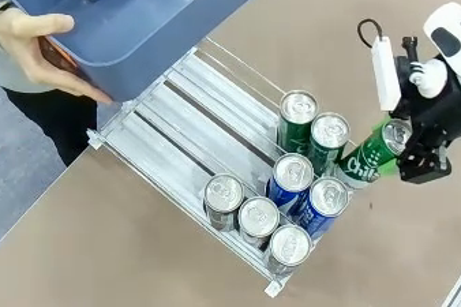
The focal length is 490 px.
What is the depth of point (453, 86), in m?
0.437
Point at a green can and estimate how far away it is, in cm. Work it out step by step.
Position in the image: (359, 168)
Edge pixels: (365, 141), (388, 168)
Size in pixels = √((388 − 365)² + (168 − 141)²) = 35 px
Actual size ≈ 4.5 cm
Depth = focal length × actual size ÷ size in pixels = 490 × 4.5 ÷ 35 = 63.0 cm
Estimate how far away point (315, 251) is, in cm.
72.3
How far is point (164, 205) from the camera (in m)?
0.744
